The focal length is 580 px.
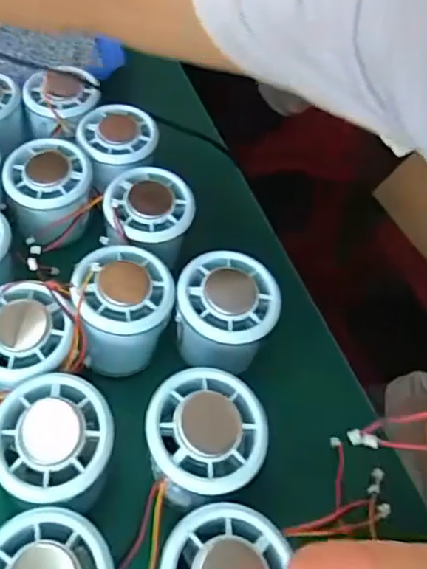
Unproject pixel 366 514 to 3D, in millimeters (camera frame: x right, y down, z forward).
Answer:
(70, 105, 314)

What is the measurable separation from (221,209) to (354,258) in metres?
0.58

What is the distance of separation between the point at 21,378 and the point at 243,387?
0.11m

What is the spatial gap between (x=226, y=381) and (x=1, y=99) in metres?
0.26

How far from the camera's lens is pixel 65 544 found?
265 mm

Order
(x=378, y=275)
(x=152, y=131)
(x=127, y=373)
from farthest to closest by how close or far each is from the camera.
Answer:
(x=378, y=275) → (x=152, y=131) → (x=127, y=373)

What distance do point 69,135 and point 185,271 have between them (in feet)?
0.50

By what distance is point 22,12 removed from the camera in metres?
0.30

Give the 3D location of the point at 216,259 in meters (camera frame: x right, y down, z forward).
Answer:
(0.000, -0.017, 0.347)

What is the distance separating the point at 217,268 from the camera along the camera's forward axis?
1.130ft

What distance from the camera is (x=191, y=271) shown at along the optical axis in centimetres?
34.2

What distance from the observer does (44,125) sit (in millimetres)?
406

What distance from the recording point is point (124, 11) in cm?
28.4

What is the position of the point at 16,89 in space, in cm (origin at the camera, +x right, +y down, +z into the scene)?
(-14.8, -14.6, 40.4)

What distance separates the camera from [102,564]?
0.27m

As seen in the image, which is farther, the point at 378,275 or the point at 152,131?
the point at 378,275

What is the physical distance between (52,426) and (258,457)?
12.1cm

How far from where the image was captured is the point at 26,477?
27.8cm

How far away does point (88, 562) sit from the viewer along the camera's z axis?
26.5cm

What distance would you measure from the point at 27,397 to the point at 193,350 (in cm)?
10.9

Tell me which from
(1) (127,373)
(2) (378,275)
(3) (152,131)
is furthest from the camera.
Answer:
(2) (378,275)
